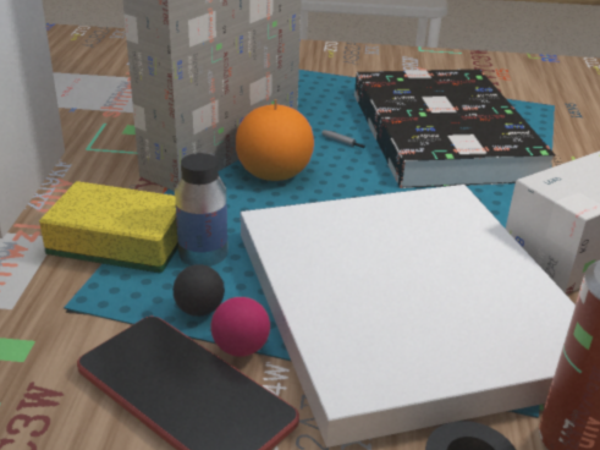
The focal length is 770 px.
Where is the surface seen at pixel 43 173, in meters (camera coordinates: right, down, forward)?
(-0.255, -0.052, 0.765)

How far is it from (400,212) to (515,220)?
0.10 m

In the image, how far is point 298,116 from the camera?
754 mm

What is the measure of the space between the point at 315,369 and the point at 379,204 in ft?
0.74

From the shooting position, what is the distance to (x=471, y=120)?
2.763 feet

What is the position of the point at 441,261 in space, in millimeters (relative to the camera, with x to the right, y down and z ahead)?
(115, 29, 627)

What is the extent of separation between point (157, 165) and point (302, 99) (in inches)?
10.33

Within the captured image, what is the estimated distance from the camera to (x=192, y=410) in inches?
19.83

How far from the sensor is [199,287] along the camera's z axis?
1.880 ft

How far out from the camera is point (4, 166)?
2.214 ft

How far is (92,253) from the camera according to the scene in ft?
2.12

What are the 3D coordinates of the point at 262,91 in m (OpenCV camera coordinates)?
(-0.039, -0.139, 0.806)

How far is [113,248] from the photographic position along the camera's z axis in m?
0.64

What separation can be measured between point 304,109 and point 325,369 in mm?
476

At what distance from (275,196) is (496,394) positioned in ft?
1.05

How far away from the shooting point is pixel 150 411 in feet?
1.65

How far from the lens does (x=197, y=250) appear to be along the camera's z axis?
0.64m
